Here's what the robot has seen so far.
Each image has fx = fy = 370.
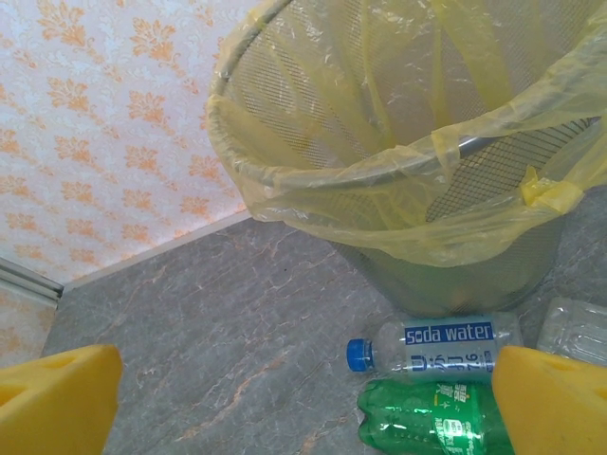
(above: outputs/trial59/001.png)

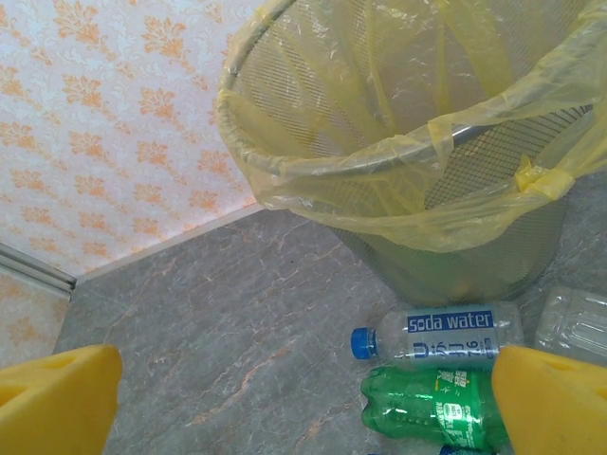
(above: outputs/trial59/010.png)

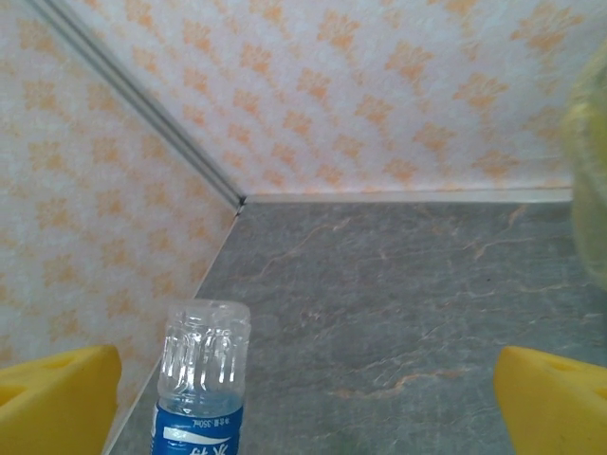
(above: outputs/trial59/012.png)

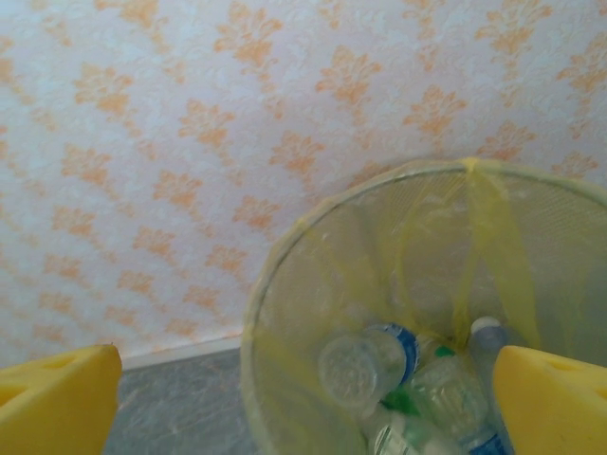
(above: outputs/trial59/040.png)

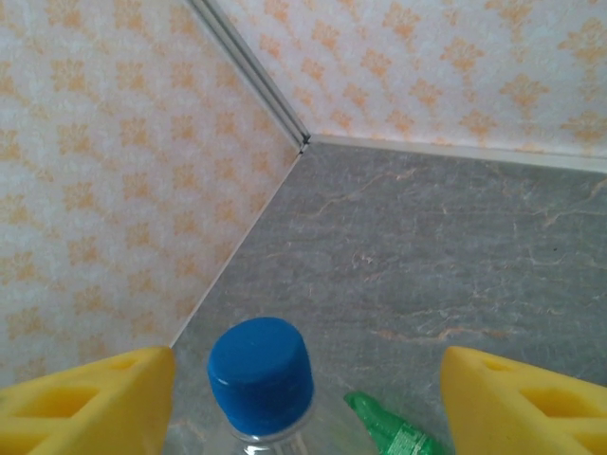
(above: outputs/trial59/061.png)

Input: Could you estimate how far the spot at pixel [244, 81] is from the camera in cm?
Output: Roughly 77.7 cm.
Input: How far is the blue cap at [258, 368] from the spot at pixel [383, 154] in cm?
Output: About 64.1 cm.
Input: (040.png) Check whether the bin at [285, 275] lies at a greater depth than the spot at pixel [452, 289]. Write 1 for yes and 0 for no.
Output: 0
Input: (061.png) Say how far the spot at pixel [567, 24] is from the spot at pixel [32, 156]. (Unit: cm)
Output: Best guess: 72.2 cm.
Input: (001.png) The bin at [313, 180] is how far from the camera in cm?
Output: I'd say 18.0 cm.
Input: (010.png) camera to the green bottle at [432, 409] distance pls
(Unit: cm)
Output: Somewhere near 30.7 cm.
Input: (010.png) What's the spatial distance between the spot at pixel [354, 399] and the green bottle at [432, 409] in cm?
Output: About 11.1 cm.
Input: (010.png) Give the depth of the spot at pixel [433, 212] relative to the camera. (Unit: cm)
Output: Somewhere near 19.9 cm.
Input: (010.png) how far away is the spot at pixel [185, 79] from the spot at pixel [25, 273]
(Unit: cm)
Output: I get 58.1 cm.
